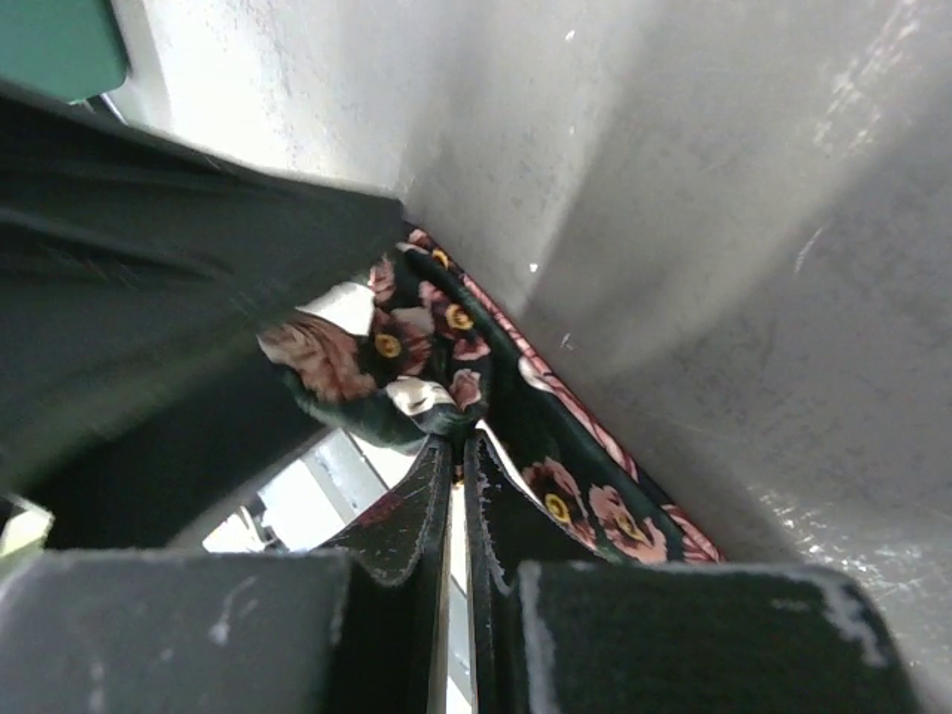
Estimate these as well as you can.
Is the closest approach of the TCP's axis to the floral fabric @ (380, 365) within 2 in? Yep.
